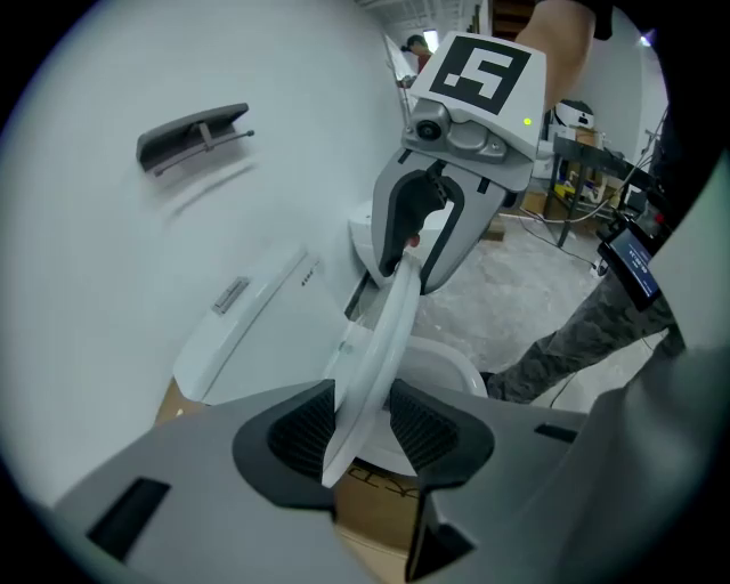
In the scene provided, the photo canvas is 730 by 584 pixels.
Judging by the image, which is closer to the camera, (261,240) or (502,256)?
(261,240)

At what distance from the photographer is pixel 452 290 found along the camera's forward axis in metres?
1.046

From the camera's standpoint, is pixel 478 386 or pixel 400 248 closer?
pixel 400 248

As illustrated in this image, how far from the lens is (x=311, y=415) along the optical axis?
0.082m

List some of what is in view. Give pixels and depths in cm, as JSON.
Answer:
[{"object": "lid", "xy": [383, 325], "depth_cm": 11.9}]

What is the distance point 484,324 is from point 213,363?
3.622 feet

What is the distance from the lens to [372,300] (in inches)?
46.89

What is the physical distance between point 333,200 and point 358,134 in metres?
0.599

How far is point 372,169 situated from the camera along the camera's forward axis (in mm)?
1130

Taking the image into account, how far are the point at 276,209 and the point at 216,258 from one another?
0.271 m

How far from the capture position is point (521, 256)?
1079 millimetres

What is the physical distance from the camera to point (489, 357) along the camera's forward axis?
2.373 ft

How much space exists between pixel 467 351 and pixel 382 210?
2.938 feet

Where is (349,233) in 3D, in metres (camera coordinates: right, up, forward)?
(-0.087, 0.357, 0.985)

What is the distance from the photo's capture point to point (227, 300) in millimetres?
271

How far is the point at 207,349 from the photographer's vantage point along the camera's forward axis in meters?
0.217

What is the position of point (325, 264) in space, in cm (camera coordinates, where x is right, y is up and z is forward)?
(-19.1, 14.6, 83.2)

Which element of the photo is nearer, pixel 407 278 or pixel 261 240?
pixel 407 278
